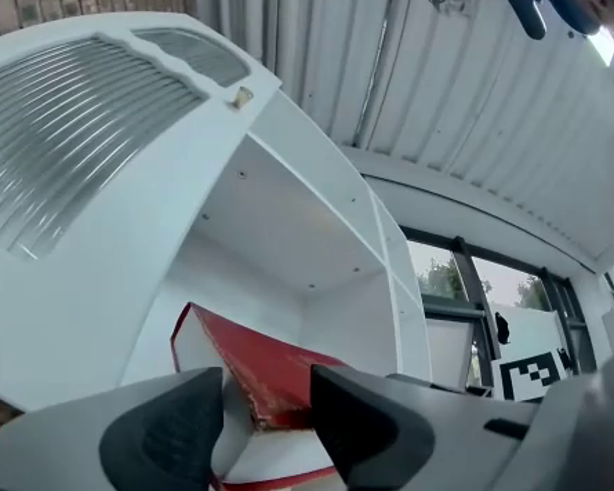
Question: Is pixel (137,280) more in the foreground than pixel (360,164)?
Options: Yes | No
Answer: Yes

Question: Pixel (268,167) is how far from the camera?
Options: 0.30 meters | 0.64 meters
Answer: 0.30 meters

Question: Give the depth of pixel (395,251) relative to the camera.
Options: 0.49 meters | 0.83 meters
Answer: 0.83 meters

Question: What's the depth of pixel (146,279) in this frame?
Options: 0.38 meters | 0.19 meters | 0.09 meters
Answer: 0.09 meters

